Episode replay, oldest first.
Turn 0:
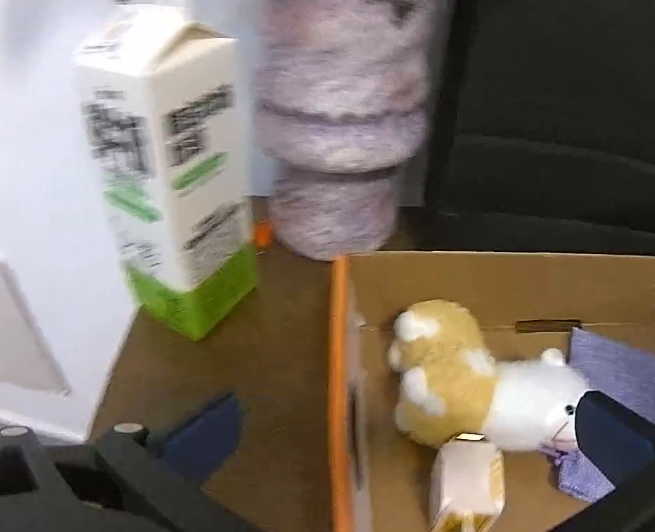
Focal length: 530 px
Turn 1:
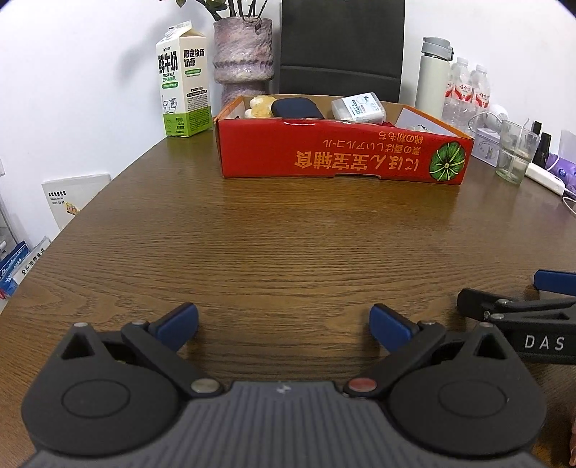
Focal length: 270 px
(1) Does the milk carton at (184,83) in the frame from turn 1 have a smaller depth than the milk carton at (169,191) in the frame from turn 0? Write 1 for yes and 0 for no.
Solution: 0
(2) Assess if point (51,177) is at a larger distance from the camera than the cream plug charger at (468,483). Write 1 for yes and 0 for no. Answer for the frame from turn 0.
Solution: 1
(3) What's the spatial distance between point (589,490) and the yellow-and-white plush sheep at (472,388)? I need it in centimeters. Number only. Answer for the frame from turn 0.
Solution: 10.2
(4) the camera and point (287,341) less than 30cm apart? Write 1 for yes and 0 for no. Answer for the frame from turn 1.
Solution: 1
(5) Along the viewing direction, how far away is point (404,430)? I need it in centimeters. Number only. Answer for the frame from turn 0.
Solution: 29.2
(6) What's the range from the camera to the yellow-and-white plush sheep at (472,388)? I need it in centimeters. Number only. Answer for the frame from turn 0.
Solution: 27.5
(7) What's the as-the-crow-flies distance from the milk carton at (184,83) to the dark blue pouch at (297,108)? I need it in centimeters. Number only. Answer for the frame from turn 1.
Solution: 22.4
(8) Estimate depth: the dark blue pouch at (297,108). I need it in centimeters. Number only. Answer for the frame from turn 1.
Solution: 34.5
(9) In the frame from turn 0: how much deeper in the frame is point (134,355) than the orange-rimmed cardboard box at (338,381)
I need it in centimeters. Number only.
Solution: 9.8
